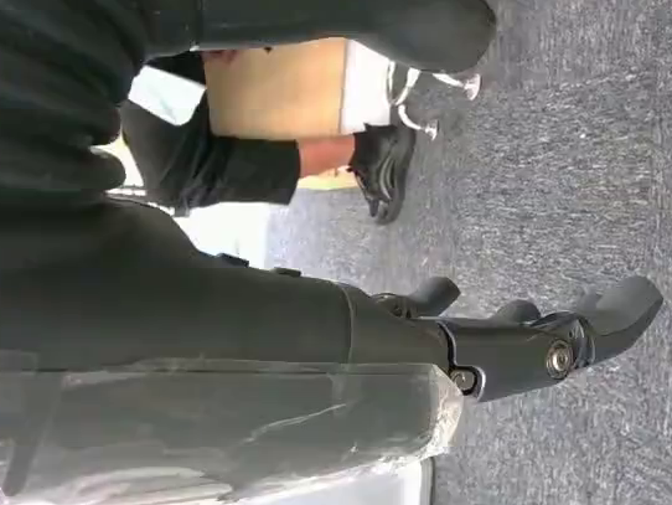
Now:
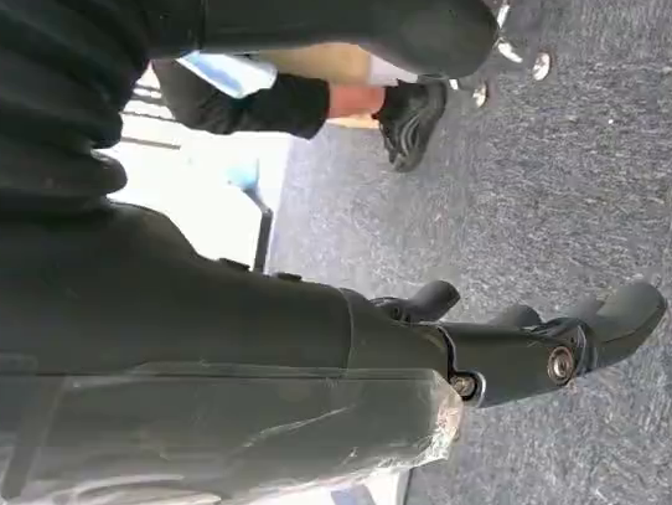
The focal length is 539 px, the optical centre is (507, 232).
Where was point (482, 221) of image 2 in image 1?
[470, 256]
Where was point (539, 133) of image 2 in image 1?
[515, 160]
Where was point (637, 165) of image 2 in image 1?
[615, 172]
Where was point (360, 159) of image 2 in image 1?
[339, 219]
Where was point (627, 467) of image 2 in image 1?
[653, 477]
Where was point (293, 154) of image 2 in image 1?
[272, 226]
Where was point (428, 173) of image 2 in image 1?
[410, 219]
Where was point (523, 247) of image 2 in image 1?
[515, 274]
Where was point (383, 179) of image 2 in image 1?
[366, 233]
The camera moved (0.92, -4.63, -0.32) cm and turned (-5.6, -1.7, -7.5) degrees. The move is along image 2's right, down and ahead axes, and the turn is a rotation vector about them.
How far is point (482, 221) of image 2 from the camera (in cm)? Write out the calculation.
Match in image 1: (470, 256)
Lens distortion: small
Without the rotation = (470, 256) rotated by (5.6, 1.7, 7.5) degrees = (487, 199)
Disparity in y = 199 - 221 = -22 px
Pixels from centre = 199 - 232 = -33 px
Depth = (focal length * move down - pixels from centre * move ahead) / disparity = (539 * (-4.63) - (-33) * (-0.32)) / (-22) = (-2495.57 - 10.56) / (-22) = -2506.13 / (-22) = 113.9 cm
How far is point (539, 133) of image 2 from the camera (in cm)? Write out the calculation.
Match in image 1: (515, 160)
Lens distortion: small
Without the rotation = (515, 160) rotated by (5.6, 1.7, 7.5) degrees = (544, 108)
Disparity in y = 108 - 133 = -25 px
Pixels from centre = 108 - 232 = -124 px
Depth = (focal length * move down - pixels from centre * move ahead) / disparity = (539 * (-4.63) - (-124) * (-0.32)) / (-25) = (-2495.57 - 39.68) / (-25) = -2535.25 / (-25) = 101.4 cm
